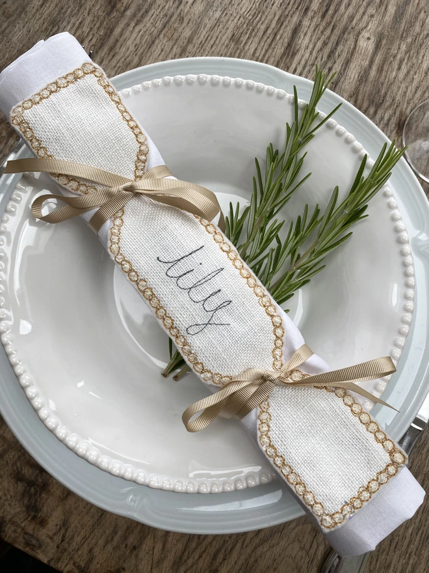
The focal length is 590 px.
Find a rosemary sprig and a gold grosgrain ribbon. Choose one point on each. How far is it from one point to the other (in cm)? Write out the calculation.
Rosemary sprig: at (277, 195), depth ≈ 36.0 cm
Gold grosgrain ribbon: at (117, 193), depth ≈ 32.7 cm
Difference in the image plane ≈ 9.2 cm
Depth difference = 36.0 − 32.7 = 3.3 cm
Total distance = √(difference in the image plane² + depth difference²) = √(9.2² + 3.3²) = 9.8 cm
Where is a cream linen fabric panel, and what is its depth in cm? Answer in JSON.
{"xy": [226, 284], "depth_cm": 32.0}
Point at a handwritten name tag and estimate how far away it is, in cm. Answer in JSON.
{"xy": [199, 290], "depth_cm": 32.0}
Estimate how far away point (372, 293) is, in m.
0.347
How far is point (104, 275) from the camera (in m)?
0.390
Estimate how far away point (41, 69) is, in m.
0.331
